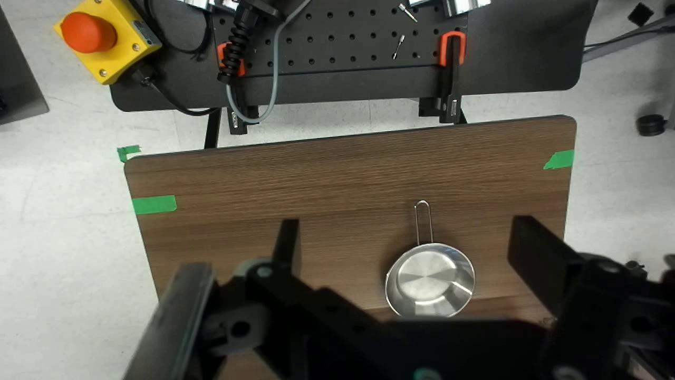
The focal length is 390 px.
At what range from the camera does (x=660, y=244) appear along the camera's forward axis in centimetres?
143.2

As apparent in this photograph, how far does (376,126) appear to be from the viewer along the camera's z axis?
1203mm

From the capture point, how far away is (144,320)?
1457 mm

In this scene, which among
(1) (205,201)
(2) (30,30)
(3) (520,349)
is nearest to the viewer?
(3) (520,349)

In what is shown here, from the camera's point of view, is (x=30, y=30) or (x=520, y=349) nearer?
(x=520, y=349)

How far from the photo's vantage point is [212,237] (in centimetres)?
57.2

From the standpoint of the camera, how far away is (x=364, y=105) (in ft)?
3.870

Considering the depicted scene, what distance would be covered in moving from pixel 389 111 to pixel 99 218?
1019mm

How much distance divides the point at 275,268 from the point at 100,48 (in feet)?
1.271

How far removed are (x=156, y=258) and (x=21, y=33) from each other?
0.959m

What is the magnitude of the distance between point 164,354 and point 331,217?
1.603 ft

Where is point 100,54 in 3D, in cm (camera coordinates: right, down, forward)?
(-25.3, -14.7, 41.6)

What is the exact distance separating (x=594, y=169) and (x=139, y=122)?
149.3cm

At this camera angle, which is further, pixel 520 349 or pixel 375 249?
pixel 375 249

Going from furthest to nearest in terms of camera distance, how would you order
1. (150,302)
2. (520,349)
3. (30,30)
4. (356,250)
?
(150,302)
(30,30)
(356,250)
(520,349)

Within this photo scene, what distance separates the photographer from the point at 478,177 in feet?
1.840

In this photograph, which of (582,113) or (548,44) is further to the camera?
(582,113)

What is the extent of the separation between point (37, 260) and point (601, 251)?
201.3 centimetres

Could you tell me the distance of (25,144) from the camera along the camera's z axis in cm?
119.7

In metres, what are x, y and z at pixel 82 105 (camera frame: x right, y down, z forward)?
(-0.764, -0.255, 1.160)

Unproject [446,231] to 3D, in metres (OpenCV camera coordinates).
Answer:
(0.166, 0.063, 0.588)

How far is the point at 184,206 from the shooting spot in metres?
0.555

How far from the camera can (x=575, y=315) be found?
9.0cm
